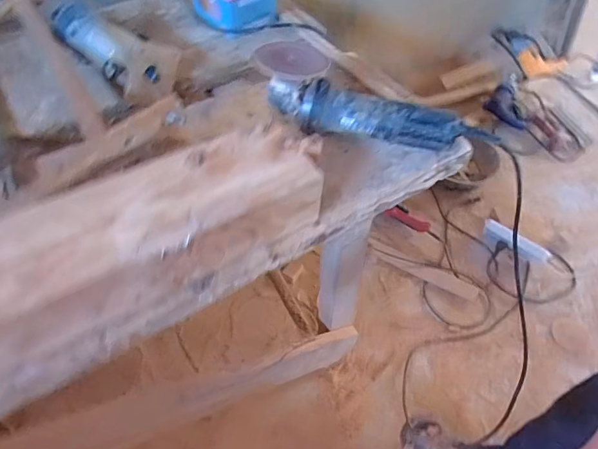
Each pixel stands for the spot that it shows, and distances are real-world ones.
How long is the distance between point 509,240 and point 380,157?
2.952 ft

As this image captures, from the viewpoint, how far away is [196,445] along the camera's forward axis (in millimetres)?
980

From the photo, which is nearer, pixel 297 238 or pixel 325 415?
pixel 297 238

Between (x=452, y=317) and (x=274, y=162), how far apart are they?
0.936 meters

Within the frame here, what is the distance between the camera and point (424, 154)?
1.989ft

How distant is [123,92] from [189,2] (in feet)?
1.069

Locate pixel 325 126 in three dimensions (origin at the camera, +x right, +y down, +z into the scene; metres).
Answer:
(0.037, -0.140, 0.604)

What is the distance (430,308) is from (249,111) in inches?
33.25

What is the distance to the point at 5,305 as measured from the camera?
360 millimetres

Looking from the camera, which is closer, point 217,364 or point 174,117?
point 174,117

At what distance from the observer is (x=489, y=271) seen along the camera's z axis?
1.306 metres

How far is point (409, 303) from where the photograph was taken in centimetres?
122.7

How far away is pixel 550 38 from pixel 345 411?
1.857m

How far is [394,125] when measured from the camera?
578 mm

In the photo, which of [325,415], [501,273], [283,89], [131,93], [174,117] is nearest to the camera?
[174,117]

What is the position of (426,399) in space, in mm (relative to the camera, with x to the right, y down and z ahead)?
(325, 447, 1085)

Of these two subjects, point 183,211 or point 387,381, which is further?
point 387,381

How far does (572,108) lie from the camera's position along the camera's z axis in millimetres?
1698

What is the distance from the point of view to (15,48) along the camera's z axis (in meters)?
0.719

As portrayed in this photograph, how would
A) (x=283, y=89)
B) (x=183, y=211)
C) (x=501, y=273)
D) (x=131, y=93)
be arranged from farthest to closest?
(x=501, y=273)
(x=131, y=93)
(x=283, y=89)
(x=183, y=211)

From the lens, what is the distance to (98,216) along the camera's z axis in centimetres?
42.1

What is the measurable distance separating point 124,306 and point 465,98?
64.23 inches

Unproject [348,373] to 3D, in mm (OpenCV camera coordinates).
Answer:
(128, 387, 1102)
